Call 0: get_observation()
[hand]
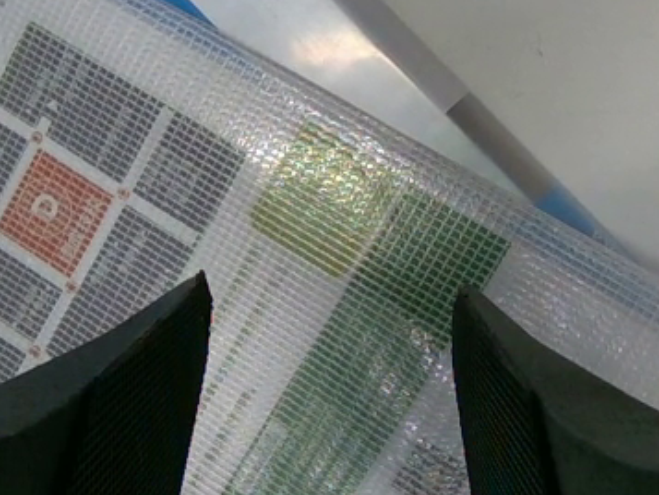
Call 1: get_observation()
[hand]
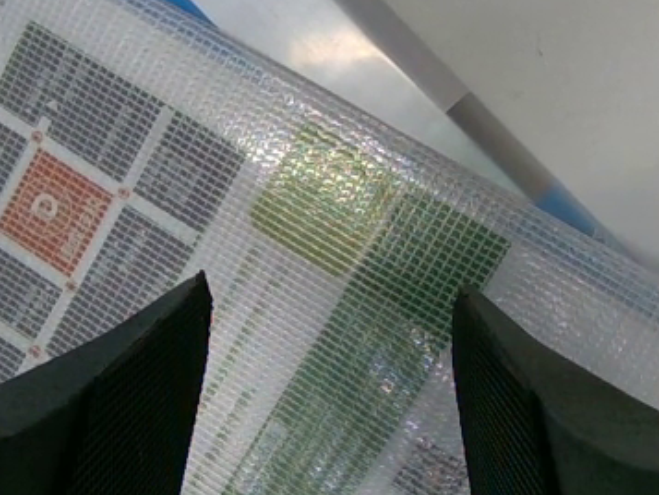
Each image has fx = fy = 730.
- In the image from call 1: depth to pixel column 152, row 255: 250 millimetres
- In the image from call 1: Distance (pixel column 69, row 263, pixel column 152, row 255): 31 millimetres
